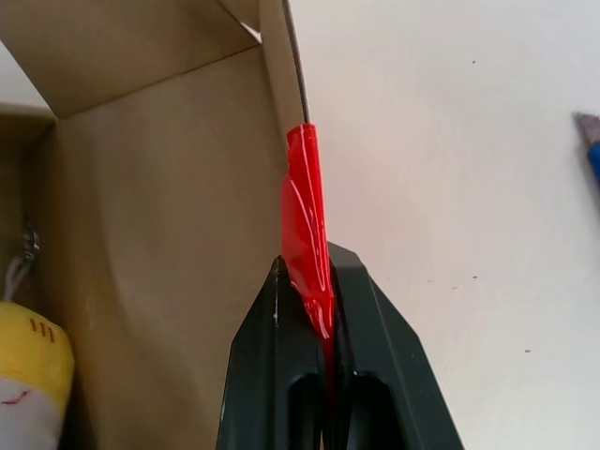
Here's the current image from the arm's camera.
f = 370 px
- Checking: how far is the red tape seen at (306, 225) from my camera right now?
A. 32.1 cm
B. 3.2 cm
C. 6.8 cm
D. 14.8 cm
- C
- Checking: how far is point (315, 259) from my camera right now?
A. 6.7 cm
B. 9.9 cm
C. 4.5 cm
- A
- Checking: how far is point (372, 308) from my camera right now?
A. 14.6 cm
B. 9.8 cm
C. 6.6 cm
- C
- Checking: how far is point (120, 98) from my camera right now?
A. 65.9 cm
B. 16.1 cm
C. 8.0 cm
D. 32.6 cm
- B
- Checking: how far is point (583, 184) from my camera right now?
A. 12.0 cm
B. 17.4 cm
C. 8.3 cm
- B
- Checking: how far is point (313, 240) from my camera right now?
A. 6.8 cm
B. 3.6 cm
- A
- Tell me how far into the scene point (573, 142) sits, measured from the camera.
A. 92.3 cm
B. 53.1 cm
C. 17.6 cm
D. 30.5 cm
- C
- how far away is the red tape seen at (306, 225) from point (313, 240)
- 0.3 cm.
